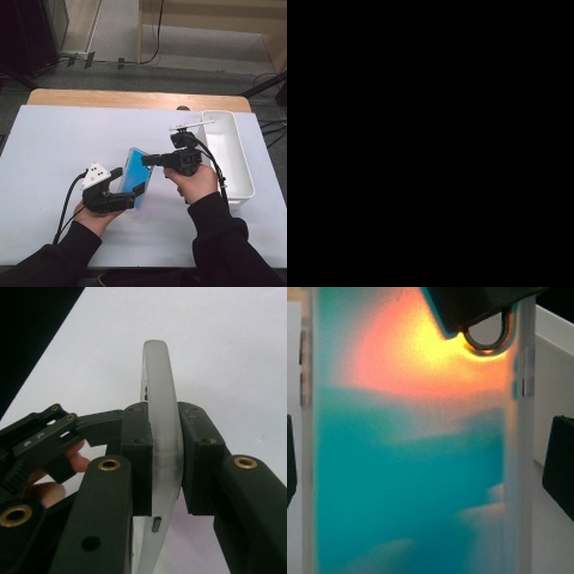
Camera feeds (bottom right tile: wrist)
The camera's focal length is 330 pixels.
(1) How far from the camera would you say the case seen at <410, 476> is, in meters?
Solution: Close to 0.083 m.
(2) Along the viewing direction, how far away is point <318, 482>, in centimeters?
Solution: Estimated at 7.9 cm.
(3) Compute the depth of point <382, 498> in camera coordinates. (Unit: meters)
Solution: That's 0.081 m.
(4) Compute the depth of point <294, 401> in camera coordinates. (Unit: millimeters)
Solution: The camera is 244 mm from point <294, 401>.
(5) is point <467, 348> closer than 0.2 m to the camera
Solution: yes
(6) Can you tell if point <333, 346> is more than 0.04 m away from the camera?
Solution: yes
